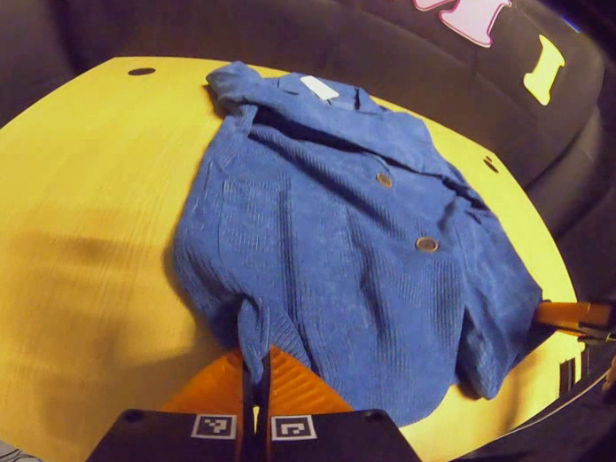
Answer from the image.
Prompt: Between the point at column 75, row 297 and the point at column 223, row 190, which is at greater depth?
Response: The point at column 223, row 190

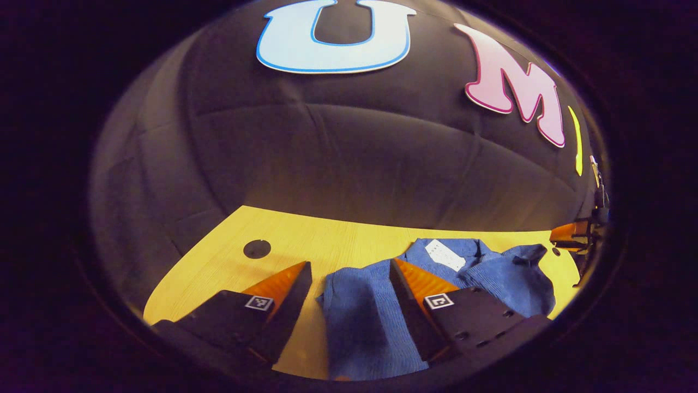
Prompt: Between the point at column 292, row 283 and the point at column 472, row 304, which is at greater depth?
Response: The point at column 292, row 283

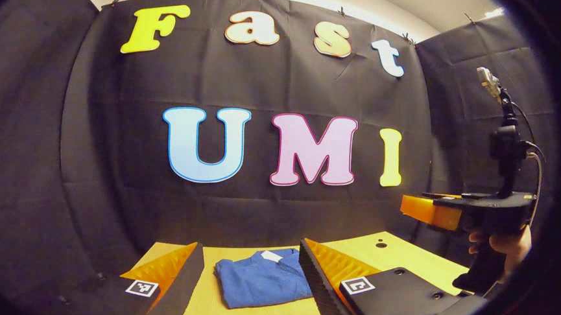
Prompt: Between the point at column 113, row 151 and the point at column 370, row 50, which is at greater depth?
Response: The point at column 370, row 50

